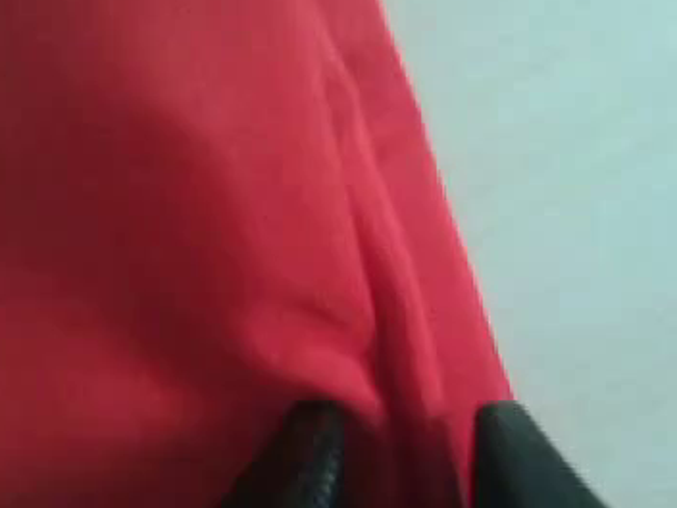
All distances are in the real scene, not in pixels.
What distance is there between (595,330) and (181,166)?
0.061 meters

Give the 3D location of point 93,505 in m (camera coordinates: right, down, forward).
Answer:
(-0.030, 0.031, 0.123)

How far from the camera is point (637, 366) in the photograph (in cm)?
13.4

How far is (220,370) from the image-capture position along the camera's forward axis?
0.396 feet

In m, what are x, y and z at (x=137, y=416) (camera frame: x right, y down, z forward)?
(-0.025, 0.020, 0.122)

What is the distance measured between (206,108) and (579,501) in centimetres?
6.0

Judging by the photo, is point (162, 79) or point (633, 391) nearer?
point (162, 79)

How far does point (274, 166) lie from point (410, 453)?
0.041 metres

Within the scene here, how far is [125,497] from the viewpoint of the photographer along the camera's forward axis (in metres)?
0.123

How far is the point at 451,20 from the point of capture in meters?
0.118

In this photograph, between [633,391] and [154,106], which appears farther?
[633,391]

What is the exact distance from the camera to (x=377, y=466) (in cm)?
12.5

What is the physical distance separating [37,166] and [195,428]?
3.8cm

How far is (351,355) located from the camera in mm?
122

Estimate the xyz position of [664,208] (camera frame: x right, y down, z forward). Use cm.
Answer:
(4.5, -0.6, 12.9)

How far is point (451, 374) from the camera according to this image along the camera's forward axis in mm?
128

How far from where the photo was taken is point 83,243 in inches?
4.64

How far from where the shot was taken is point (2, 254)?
11.8 centimetres

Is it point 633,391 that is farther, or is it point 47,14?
point 633,391

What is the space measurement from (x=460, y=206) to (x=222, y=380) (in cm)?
3.8
